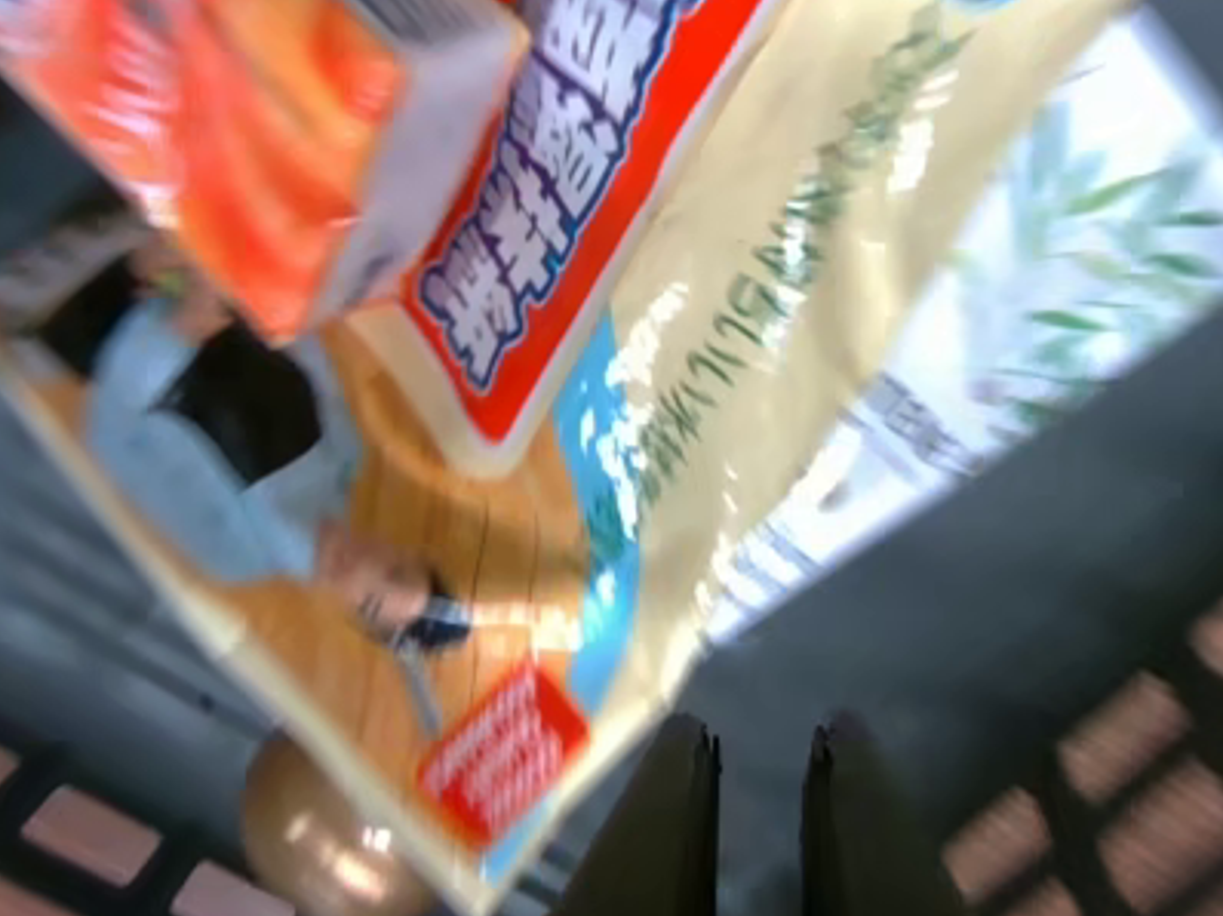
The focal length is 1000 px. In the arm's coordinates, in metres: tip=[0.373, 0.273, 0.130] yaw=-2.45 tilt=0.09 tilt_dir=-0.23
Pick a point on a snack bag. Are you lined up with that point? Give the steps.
Snack bag: pixel (235, 26)
Where the gripper would land: (767, 386)
Error right in the picture ~ -0.065 m
Error up in the picture ~ 0.064 m
Picture right, in the arm's axes = (cos(yaw), sin(yaw)) = (cos(-2.45), sin(-2.45)) = (-0.770, -0.638)
Picture up, in the arm's axes = (-sin(yaw), cos(yaw)) = (0.638, -0.770)
Move = error right * picture right + error up * picture up = -0.065 * (-0.770, -0.638) + 0.064 * (0.638, -0.770) = (0.091, -0.008) m
Goal = tip + move = (0.373, 0.273) + (0.091, -0.008) = (0.464, 0.265) m
Distance to move = sqrt(0.091**2 + (-0.008)**2) = 0.091 m
Lined up (within 0.02 m)? 0.091 >= 0.02, so no
